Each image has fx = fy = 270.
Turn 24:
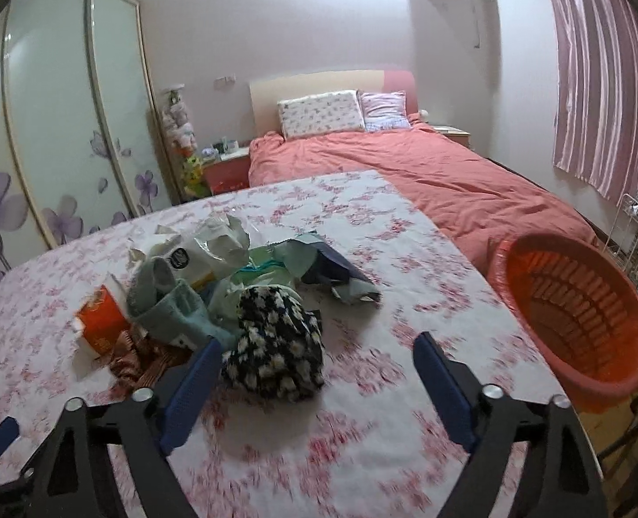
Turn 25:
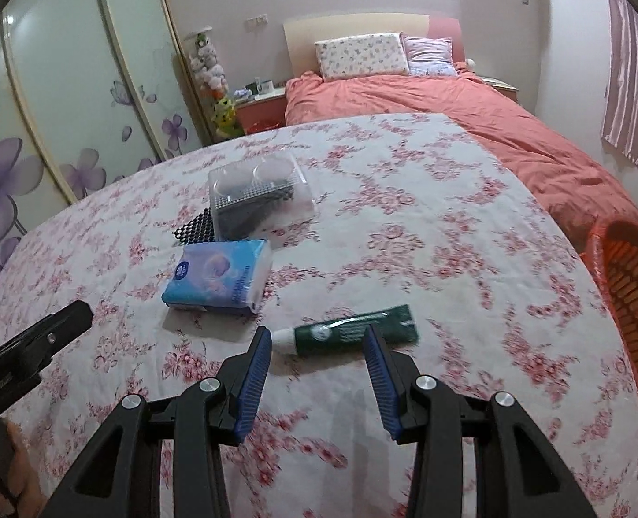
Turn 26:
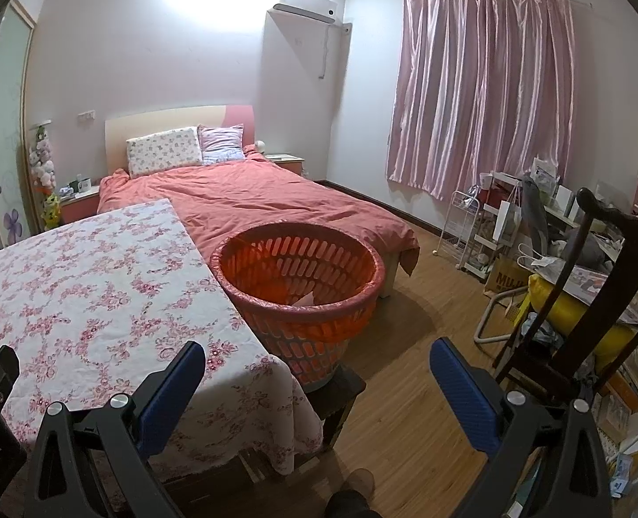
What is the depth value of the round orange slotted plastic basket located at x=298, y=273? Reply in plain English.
Approximately 57.2 centimeters.
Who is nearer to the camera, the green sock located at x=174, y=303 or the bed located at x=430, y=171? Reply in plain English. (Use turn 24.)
The green sock is nearer the lens.
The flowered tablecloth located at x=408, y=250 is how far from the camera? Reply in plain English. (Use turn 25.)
18.3 centimeters.
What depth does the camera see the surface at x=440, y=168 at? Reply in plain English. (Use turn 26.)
It's roughly 213.5 centimeters from the lens.
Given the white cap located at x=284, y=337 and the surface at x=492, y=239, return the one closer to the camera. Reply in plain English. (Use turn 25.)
I'd say the white cap located at x=284, y=337.
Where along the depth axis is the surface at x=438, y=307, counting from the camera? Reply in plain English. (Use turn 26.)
It's about 146.3 centimeters away.
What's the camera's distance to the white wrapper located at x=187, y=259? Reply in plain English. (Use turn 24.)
Estimated at 19.0 centimeters.
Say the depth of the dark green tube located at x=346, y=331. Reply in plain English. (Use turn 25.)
It's about 13.6 centimeters away.
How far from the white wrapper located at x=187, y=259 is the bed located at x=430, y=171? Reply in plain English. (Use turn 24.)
They're about 127.8 centimeters apart.
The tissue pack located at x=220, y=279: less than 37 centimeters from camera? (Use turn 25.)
Yes
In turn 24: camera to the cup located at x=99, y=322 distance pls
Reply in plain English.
I'd say 19.6 centimeters.
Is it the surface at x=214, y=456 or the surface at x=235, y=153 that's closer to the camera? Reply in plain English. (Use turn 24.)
The surface at x=214, y=456 is nearer.
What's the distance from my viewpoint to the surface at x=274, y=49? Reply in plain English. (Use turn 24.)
Maybe 175.7 centimeters.
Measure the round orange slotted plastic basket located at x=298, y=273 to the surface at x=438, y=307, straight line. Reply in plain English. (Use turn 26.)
That's roughly 118.2 centimeters.
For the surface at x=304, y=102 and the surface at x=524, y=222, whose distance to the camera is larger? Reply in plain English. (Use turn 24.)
That would be the surface at x=304, y=102.
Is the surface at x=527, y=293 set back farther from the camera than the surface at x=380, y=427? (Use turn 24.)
Yes
